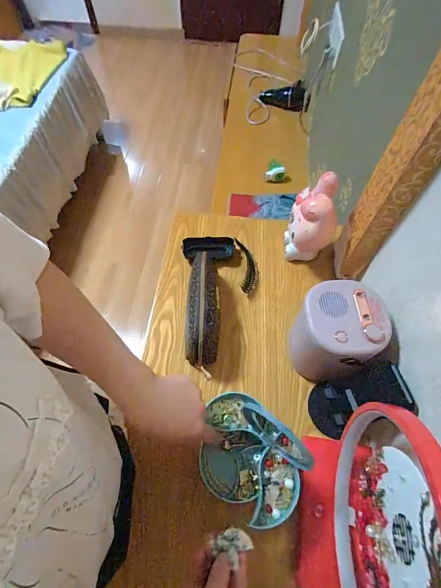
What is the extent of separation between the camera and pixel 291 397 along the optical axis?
54.5 cm

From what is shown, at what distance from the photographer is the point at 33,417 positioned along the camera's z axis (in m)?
0.217

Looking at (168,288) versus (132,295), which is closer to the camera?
(168,288)

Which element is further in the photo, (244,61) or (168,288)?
(244,61)

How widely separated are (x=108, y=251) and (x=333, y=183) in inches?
56.03

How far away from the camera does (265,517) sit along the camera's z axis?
381 millimetres

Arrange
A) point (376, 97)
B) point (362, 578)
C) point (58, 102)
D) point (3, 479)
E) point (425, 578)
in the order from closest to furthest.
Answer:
1. point (3, 479)
2. point (425, 578)
3. point (362, 578)
4. point (376, 97)
5. point (58, 102)

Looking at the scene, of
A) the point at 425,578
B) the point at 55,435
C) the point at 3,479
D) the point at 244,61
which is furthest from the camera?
the point at 244,61

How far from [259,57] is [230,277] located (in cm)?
150.1

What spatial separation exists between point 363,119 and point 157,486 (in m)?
1.538

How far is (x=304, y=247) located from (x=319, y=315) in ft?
0.682

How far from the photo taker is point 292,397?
21.44 inches

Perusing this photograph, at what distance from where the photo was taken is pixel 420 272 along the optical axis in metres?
0.648

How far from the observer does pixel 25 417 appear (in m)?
0.210

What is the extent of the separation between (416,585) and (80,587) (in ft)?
1.037

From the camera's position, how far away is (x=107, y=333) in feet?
1.194

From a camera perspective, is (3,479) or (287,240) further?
(287,240)

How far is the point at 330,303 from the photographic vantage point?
44.9 cm

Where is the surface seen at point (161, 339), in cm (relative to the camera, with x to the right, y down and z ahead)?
(-11.2, 8.6, 58.3)

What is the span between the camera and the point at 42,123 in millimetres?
1453

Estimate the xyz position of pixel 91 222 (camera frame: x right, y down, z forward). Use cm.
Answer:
(-70.8, -39.0, 169.4)

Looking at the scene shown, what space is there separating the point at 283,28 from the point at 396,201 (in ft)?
6.333

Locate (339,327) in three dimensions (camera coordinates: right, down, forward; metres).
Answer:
(0.167, 0.047, 0.431)
